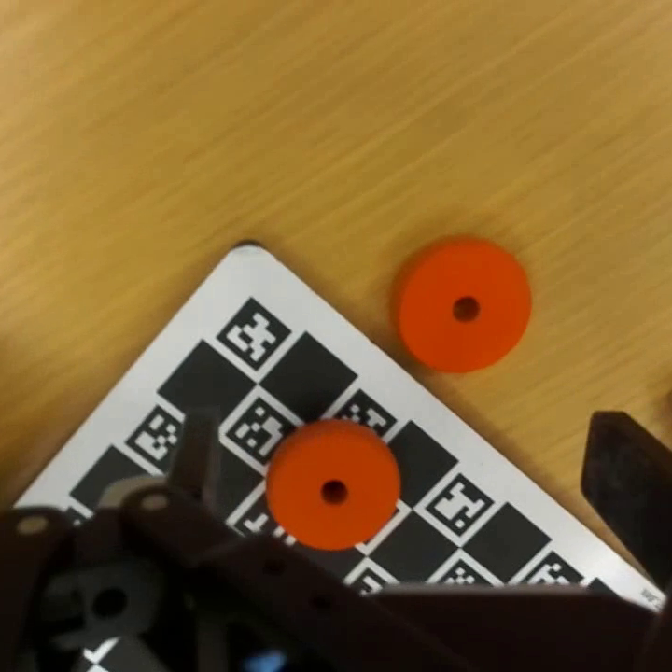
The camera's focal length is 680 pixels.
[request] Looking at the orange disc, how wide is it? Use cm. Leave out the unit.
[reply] 3.8
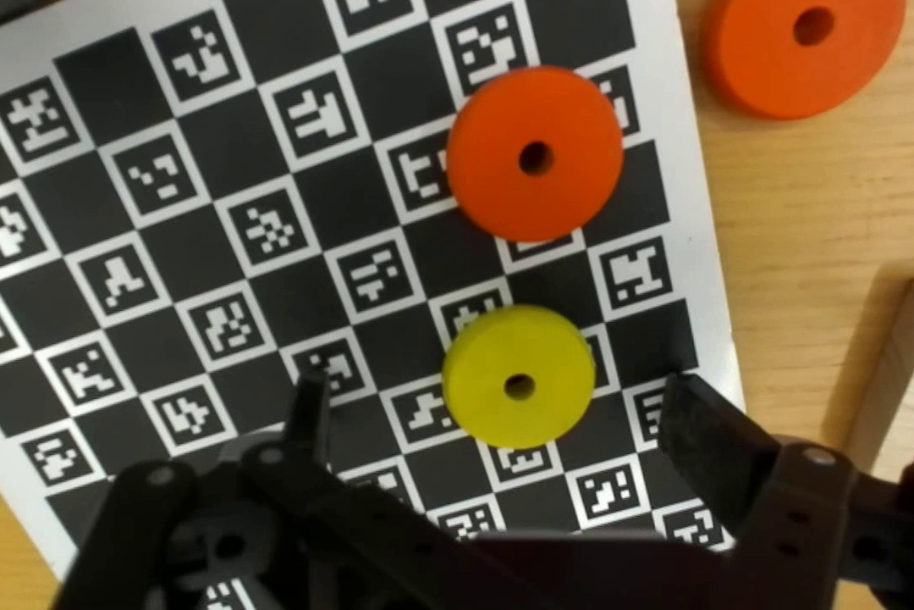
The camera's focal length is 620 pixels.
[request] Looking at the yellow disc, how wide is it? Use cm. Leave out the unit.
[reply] 3.7
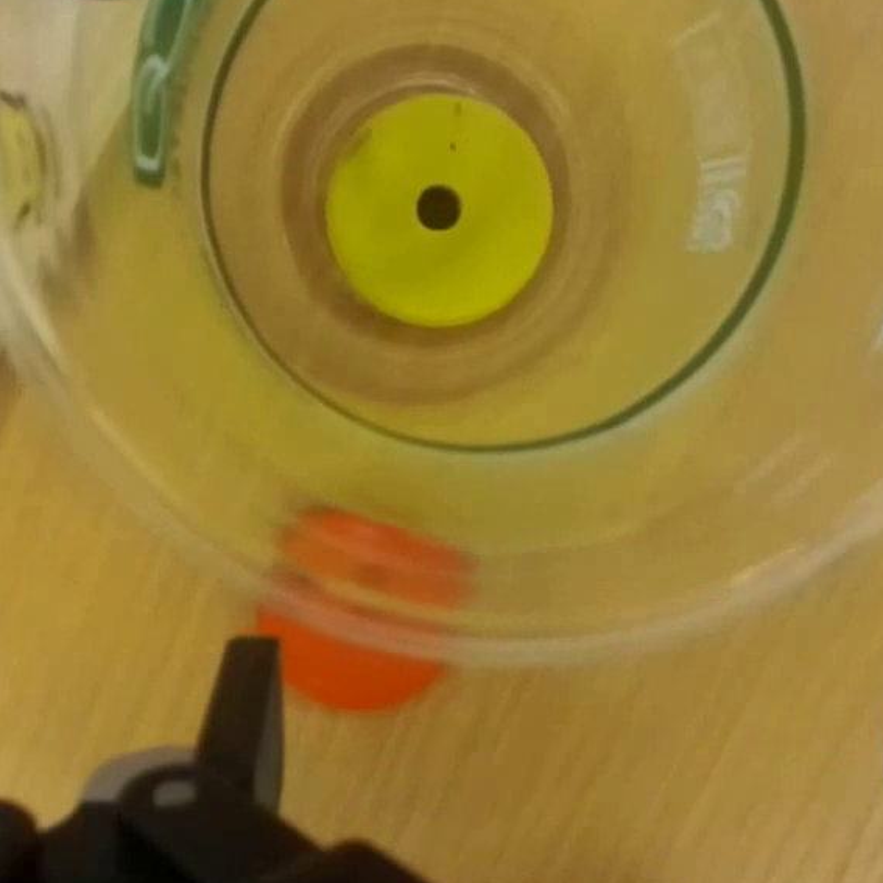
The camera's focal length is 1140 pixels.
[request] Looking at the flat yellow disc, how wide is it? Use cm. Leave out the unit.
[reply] 3.7
